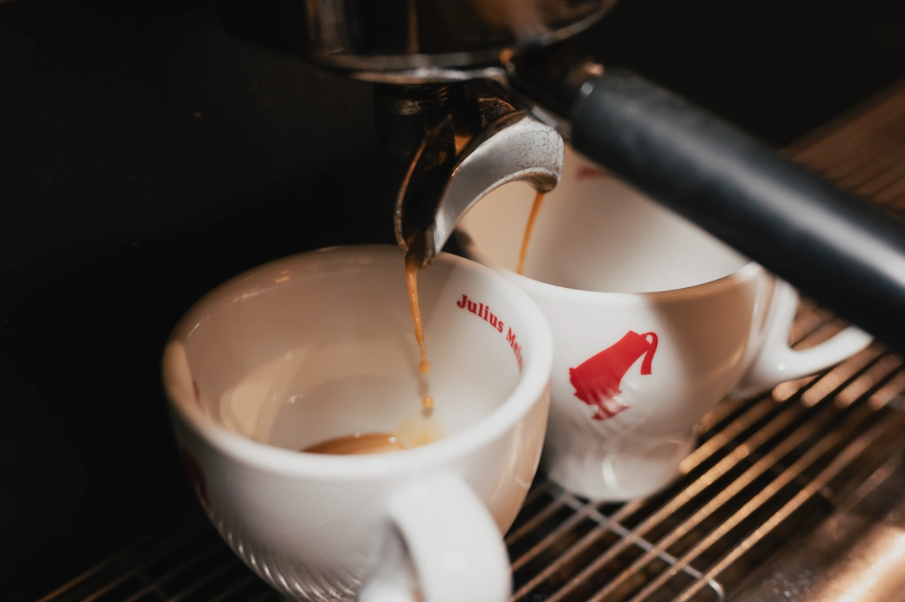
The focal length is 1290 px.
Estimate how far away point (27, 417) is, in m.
0.308
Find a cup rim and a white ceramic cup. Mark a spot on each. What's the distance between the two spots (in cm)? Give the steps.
Cup rim: pixel (368, 462), depth ≈ 25.6 cm
White ceramic cup: pixel (638, 326), depth ≈ 30.6 cm
Gap across the image ≈ 6.6 cm
Depth gap = 30.6 - 25.6 = 5.0 cm
Straight-line distance = √(gap across the image² + depth gap²) = √(6.6² + 5.0²) = 8.3 cm
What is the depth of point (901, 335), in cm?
22.0
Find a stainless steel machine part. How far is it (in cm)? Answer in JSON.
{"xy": [481, 176], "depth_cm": 27.1}
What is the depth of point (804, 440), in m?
0.370
